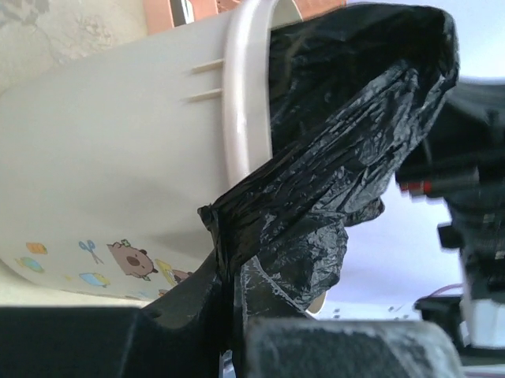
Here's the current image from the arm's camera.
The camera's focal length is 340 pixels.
Please indicate whether the gripper jaws are to the right or left of the trash bin near (x=114, y=143) in the image.
A. left
B. right
B
Choose right or left: where is the bag near (x=363, y=62) relative to the trash bin near (x=114, y=143) in the photo?
A. left
B. right
B
The direction from the bag near (x=363, y=62) to the trash bin near (x=114, y=143) in the image: down or up?
A. down
B. up
A
